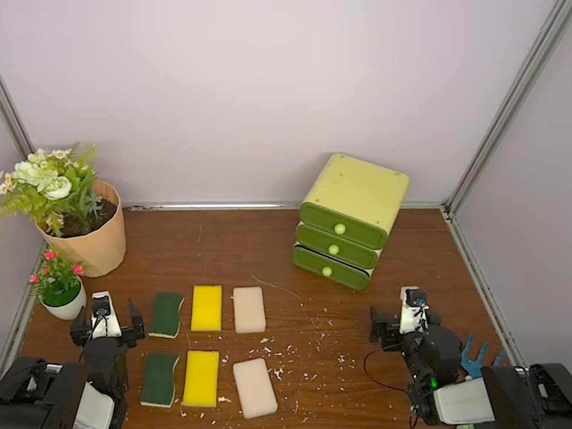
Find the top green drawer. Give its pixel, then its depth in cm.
(332, 220), 92.7 cm
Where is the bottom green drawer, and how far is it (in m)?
(331, 269), 1.031 m
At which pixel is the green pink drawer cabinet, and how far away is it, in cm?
(347, 215), 91.5 cm
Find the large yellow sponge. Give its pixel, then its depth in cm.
(202, 373), 90.2 cm
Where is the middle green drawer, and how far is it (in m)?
(323, 243), 0.975 m
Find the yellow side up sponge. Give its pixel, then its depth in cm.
(207, 301), 101.6 cm
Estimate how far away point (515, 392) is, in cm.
48.8
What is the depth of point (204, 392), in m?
0.874
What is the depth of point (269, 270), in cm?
110.1
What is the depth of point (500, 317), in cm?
105.0
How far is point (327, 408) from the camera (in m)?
0.868
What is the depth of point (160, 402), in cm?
86.0
